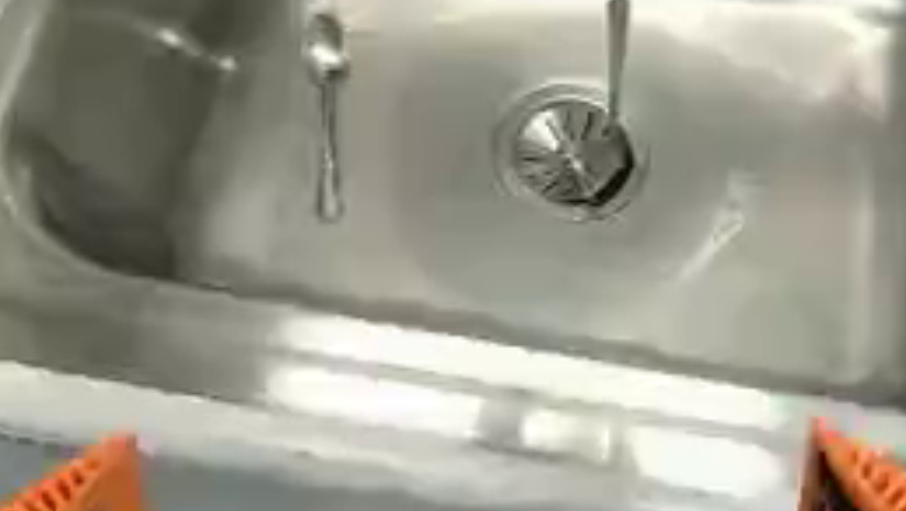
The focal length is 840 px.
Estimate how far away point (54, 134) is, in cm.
41.0
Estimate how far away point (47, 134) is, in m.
0.406
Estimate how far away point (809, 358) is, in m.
0.547
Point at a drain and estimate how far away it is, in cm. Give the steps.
Location: (568, 159)
Opposite edges: (517, 105), (621, 208)
Apparent span = √((621 - 517)² + (208 - 105)²) = 146 px
True span ≈ 10.6 cm
Depth = focal length · true span / apparent span = 840 · 10.6 / 146 = 61.0 cm
